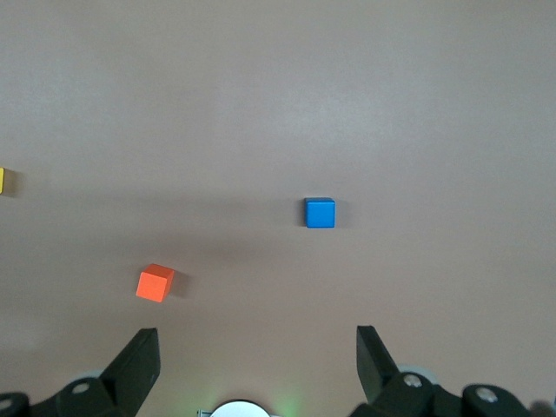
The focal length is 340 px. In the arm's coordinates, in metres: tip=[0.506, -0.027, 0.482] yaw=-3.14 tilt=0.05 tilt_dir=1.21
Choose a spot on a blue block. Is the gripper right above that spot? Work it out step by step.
Blue block: at (319, 208)
Spot straight below the gripper: (276, 200)
Error right in the image: about 0.077 m
Error up in the image: about -0.011 m
Image right, in the arm's axes = (cos(yaw), sin(yaw)) = (cos(-3.14), sin(-3.14)) = (-1.000, -0.002)
Image up, in the arm's axes = (-sin(yaw), cos(yaw)) = (0.002, -1.000)
Move = error right * image right + error up * image up = 0.077 * (-1.000, -0.002) + (-0.011) * (0.002, -1.000) = (-0.077, 0.011) m
Target = tip + move = (0.506, -0.027) + (-0.077, 0.011) = (0.429, -0.016) m
Distance to move = sqrt((-0.077)^2 + 0.011^2) = 0.078 m
Lined up (within 0.02 m)? 0.078 >= 0.02, so no
